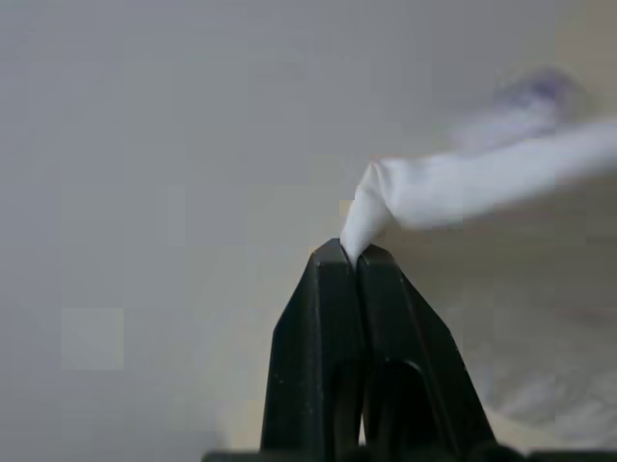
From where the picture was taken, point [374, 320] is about 6.5 centimetres away.
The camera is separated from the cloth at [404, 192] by 8.3 centimetres.
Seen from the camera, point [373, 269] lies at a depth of 7.5 centimetres.
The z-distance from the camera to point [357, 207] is 8.2 centimetres.
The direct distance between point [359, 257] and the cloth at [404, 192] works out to 1.8 centimetres.
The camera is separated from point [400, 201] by 8.3 centimetres.
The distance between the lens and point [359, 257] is 8.0 centimetres.
